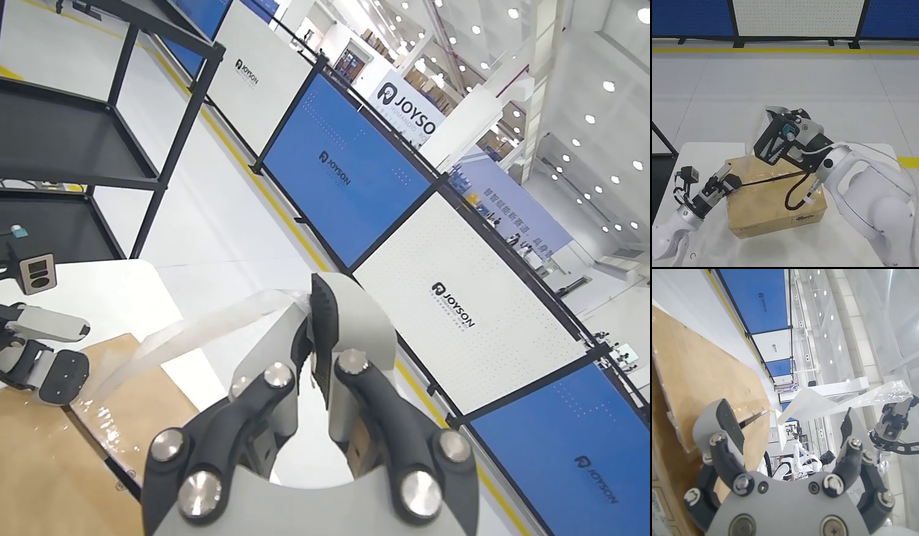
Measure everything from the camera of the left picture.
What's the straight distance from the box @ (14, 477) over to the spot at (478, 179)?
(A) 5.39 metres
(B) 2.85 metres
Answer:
(A) 5.39 metres
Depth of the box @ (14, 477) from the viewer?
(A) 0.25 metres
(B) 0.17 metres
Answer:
(A) 0.25 metres
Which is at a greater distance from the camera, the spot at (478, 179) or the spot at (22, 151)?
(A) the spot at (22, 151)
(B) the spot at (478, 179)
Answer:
(B) the spot at (478, 179)
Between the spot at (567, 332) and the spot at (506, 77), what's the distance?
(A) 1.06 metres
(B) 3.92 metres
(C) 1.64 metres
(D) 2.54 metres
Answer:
(B) 3.92 metres
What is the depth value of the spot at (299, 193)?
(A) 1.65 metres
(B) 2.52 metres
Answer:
(B) 2.52 metres
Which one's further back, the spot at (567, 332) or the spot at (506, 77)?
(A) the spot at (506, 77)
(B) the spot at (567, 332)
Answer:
(A) the spot at (506, 77)
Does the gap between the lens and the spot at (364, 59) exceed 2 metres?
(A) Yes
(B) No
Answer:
(A) Yes
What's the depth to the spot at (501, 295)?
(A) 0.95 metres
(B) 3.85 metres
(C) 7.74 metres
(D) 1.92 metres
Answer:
(D) 1.92 metres
